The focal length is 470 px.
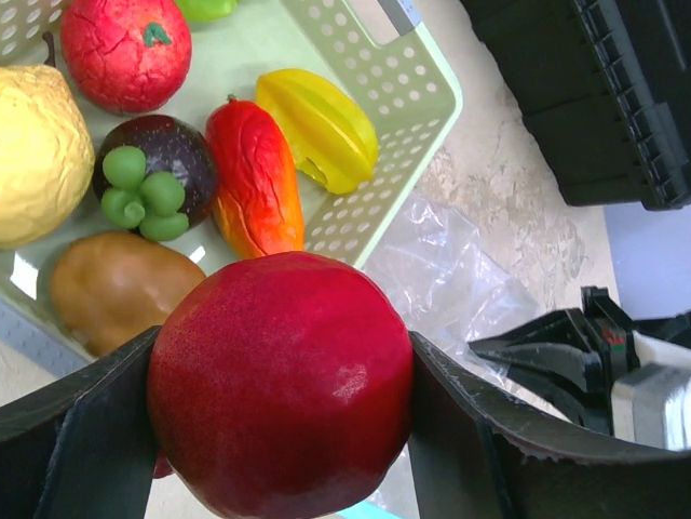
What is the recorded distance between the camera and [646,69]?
436 millimetres

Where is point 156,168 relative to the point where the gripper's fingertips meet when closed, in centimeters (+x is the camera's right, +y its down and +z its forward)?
(-7.2, -6.9, 6.8)

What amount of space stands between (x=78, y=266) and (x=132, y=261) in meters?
0.024

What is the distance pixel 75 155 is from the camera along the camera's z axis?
195 mm

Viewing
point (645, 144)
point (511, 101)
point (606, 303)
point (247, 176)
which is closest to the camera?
point (247, 176)

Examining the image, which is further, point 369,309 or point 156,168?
point 156,168

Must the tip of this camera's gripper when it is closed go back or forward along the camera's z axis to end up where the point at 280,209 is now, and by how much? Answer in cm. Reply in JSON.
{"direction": "forward", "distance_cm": 12.5}

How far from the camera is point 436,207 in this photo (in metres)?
0.434

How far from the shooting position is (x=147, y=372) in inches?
4.46

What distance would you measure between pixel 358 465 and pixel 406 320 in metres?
0.300

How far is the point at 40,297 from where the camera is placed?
0.235 metres

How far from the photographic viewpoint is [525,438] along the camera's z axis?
0.229 ft

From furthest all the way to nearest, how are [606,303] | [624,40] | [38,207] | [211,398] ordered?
[624,40] > [606,303] > [38,207] > [211,398]

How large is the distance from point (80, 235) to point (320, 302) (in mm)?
198

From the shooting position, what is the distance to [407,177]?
30.3cm

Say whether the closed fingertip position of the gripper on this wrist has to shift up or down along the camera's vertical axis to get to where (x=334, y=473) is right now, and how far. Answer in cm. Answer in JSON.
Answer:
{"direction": "down", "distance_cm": 2.1}

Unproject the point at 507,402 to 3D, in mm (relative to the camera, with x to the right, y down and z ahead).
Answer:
(31, 27, 90)

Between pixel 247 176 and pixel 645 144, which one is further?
pixel 645 144

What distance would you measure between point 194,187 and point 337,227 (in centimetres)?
10.8

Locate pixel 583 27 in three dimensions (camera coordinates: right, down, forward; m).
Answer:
(0.206, -0.201, 0.419)

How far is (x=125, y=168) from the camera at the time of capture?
210mm

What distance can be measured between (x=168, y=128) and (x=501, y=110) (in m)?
0.404

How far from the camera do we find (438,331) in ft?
1.388

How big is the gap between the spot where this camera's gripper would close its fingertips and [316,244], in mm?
168

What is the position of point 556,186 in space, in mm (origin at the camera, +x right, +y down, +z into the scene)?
(256, -89, 588)

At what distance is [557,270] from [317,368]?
21.45 inches
